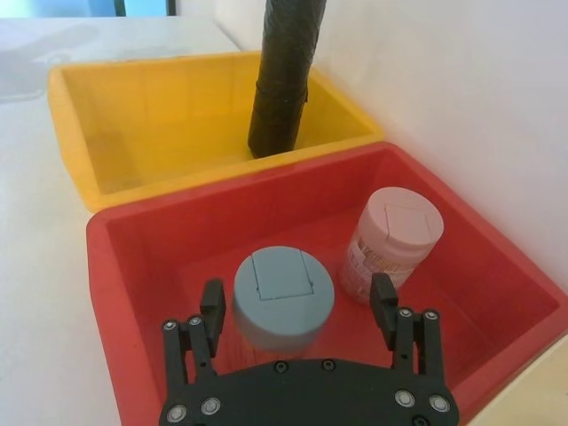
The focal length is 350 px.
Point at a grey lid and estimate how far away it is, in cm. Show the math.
Location: (282, 296)
Opposite edges: (278, 351), (288, 248)
Apparent size = sqrt((288 - 278)^2 + (351 - 248)^2) = 103 px
True size: about 5.1 cm
Distance from the camera = focal length * true size / apparent size = 350 * 5.1 / 103 = 17.3 cm
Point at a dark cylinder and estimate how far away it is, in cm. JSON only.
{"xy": [293, 21], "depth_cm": 25.3}
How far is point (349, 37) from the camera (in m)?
0.341
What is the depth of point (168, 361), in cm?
13.5
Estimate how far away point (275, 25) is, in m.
0.259
